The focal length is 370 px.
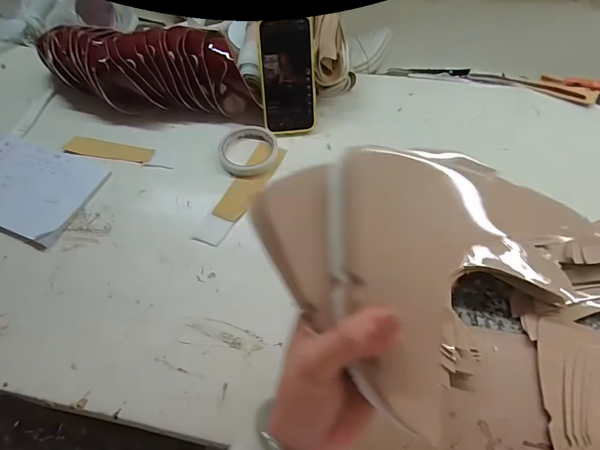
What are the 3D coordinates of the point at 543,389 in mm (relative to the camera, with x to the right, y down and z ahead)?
(229, 156, 377)

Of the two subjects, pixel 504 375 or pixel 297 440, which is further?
pixel 504 375

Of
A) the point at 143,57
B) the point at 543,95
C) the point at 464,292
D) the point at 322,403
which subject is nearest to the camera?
the point at 322,403

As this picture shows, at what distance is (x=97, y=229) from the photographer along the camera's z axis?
0.493 m

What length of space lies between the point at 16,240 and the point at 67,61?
0.303m

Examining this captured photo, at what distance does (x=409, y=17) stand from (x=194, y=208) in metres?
0.531

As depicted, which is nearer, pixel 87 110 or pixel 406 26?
pixel 87 110

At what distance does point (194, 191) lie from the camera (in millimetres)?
532

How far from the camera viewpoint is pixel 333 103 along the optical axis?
642 mm

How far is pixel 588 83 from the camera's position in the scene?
2.330ft

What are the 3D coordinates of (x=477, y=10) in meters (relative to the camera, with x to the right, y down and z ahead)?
(0.319, -0.389, 0.710)

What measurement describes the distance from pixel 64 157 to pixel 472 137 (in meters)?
0.635

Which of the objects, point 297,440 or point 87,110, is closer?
point 297,440

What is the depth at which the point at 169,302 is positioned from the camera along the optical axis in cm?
44.5

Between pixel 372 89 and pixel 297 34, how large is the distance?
0.175 m

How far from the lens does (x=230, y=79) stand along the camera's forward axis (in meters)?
0.569

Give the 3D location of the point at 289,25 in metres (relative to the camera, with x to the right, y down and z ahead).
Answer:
(-0.017, -0.290, 0.543)

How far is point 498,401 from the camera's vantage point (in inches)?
14.70

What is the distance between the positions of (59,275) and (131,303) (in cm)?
11.4

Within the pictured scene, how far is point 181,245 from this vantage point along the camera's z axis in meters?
0.486

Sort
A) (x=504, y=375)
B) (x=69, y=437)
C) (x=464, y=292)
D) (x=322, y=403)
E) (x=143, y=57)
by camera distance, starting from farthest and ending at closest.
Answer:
(x=69, y=437) > (x=143, y=57) > (x=464, y=292) > (x=504, y=375) > (x=322, y=403)

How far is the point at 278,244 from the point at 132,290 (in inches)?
10.91

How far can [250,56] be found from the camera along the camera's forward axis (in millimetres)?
596
